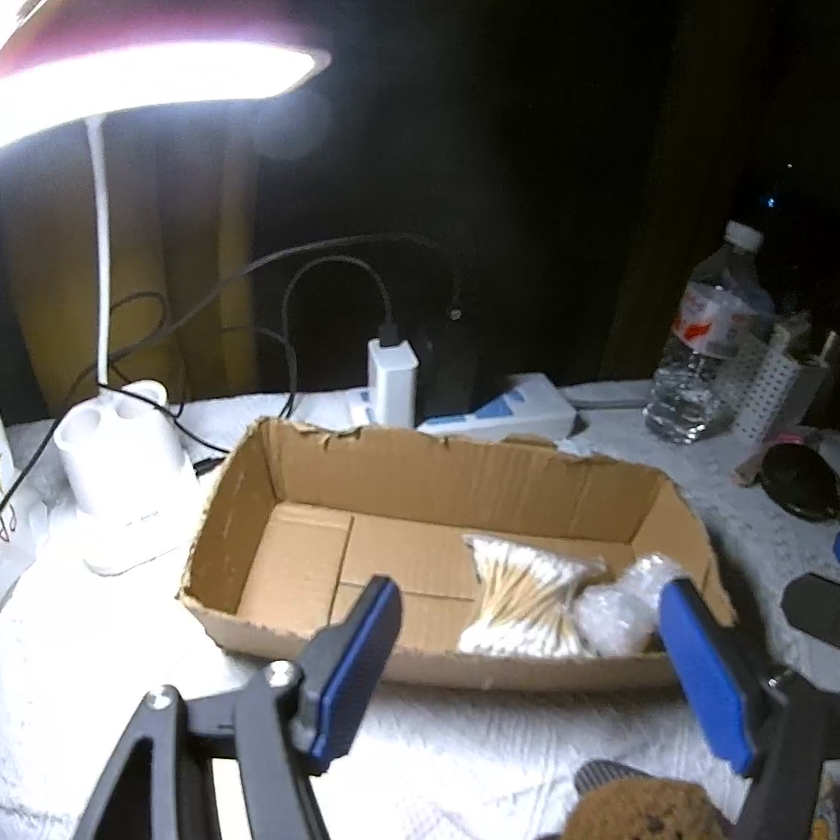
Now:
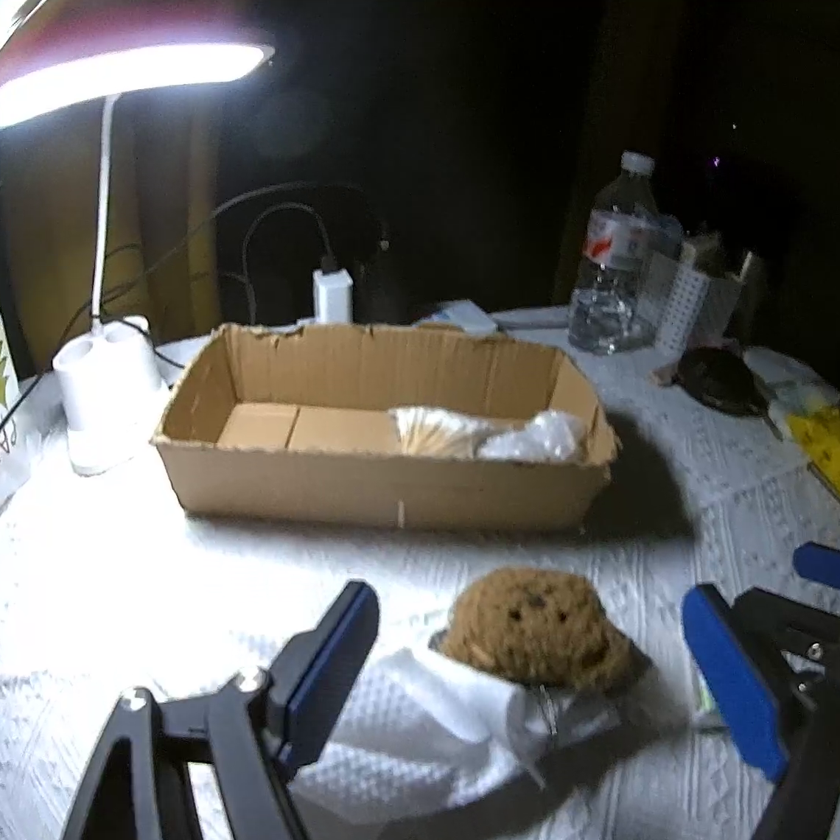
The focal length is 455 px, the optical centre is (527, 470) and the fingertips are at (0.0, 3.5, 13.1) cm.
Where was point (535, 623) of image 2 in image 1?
out of view
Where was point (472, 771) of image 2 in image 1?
out of view
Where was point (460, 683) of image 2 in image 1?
out of view
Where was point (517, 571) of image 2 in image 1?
[636, 792]
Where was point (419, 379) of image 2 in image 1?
[499, 496]
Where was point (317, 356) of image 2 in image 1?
[377, 462]
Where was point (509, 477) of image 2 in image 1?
[622, 666]
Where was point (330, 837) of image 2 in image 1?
out of view
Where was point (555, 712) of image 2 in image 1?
out of view
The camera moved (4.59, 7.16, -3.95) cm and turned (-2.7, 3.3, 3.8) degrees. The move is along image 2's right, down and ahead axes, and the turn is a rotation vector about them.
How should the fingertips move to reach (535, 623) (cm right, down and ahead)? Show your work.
Match in image 1: out of view, so can't triangulate
Depth ~ 16.7 cm
Right of the camera ~ 0.3 cm
Down from the camera ~ 5.8 cm
Offset = (right, down, depth) - fingertips = (0.3, 5.8, 16.7) - (0.0, 3.5, 13.1) = (0.3, 2.3, 3.6) cm
Is that point where the fingertips would close? no
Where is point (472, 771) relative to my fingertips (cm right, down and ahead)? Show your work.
Match in image 1: out of view, so can't triangulate
Depth ~ 14.5 cm
Right of the camera ~ -2.1 cm
Down from the camera ~ 11.5 cm
Offset = (right, down, depth) - fingertips = (-2.1, 11.5, 14.5) - (0.0, 3.5, 13.1) = (-2.1, 8.0, 1.4) cm
Is that point where the fingertips would close? no
